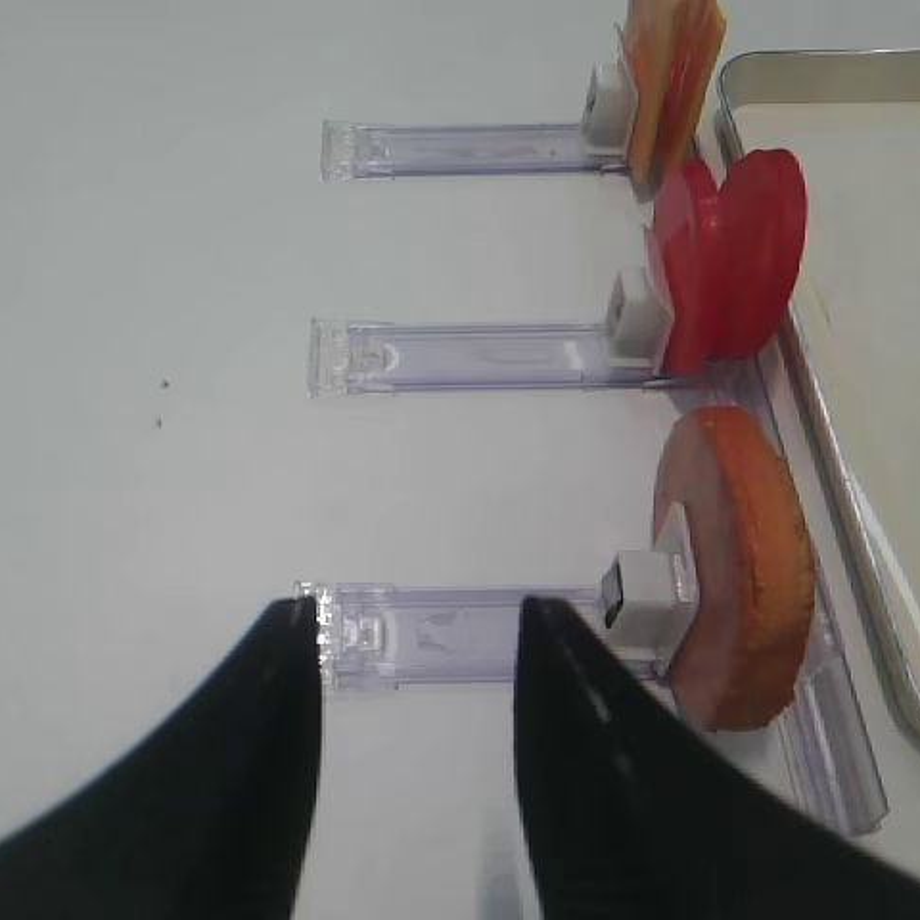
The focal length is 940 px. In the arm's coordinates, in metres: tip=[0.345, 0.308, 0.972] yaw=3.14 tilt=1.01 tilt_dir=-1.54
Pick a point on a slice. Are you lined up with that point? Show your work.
Slice: pixel (736, 666)
Where the gripper would land if it went straight down: (448, 910)
Offset right in the picture ≈ 0.079 m
Offset up in the picture ≈ 0.044 m
Picture right, in the arm's axes = (cos(yaw), sin(yaw)) = (cos(3.14), sin(3.14)) = (-1.000, 0.002)
Picture up, in the arm's axes = (-sin(yaw), cos(yaw)) = (-0.002, -1.000)
Move = offset right × picture right + offset up × picture up = 0.079 × (-1.000, 0.002) + 0.044 × (-0.002, -1.000) = (-0.079, -0.044) m
Goal = tip + move = (0.345, 0.308) + (-0.079, -0.044) = (0.266, 0.264) m
Distance to move = √((-0.079)² + (-0.044)²) = 0.090 m
Lined up (within 0.02 m)? 0.090 ≥ 0.02, so no
